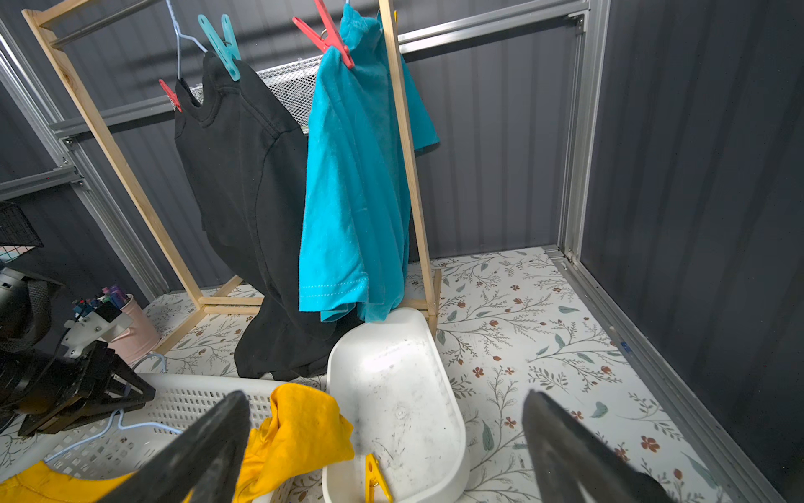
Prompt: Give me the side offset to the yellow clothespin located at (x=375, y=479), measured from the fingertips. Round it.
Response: Left by 0.02 metres.

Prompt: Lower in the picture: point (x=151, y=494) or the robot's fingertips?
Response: Point (x=151, y=494).

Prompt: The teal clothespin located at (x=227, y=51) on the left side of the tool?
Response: Yes.

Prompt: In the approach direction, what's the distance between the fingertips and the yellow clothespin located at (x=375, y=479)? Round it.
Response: 0.12 metres.

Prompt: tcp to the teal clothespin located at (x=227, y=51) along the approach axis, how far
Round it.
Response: 0.29 metres.

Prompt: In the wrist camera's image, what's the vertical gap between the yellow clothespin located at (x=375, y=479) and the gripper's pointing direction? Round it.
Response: Down by 0.29 metres.

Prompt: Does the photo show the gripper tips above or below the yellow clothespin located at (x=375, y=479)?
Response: Above.

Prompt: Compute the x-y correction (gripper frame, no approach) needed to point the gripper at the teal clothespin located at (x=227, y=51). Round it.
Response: Left by 0.18 metres, then up by 0.13 metres.

